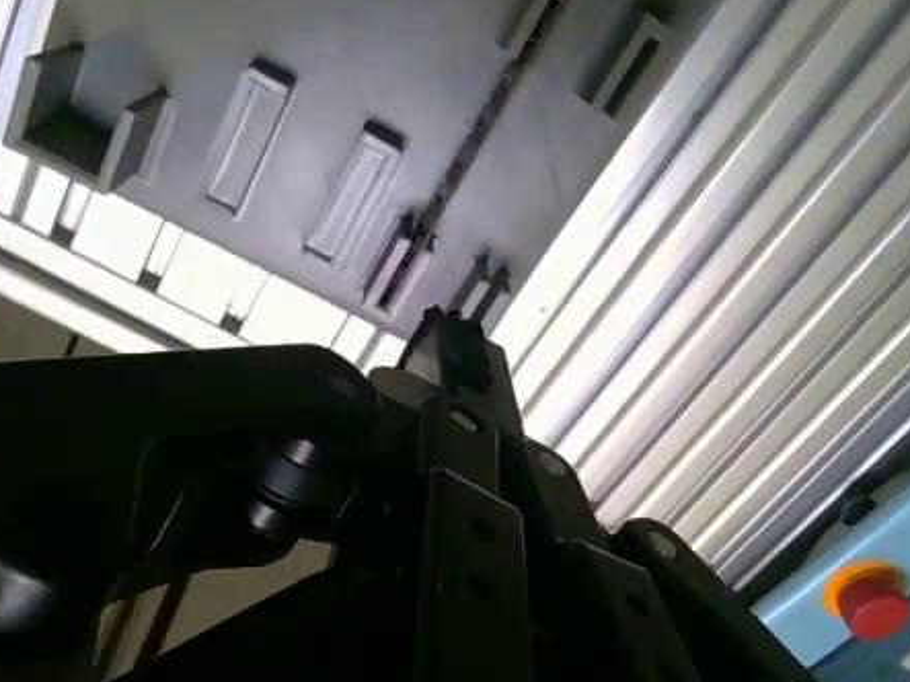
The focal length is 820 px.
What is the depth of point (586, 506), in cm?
12.0
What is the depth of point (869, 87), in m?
0.309
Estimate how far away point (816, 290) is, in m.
0.352
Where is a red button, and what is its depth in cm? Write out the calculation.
Position in the image: (874, 607)
Edge pixels: (875, 578), (875, 637)
Span in the image = 637 - 578 = 59 px
Physical span ≈ 2.7 cm
Depth = focal length × physical span / span in the image = 820 × 2.7 / 59 = 37.5 cm
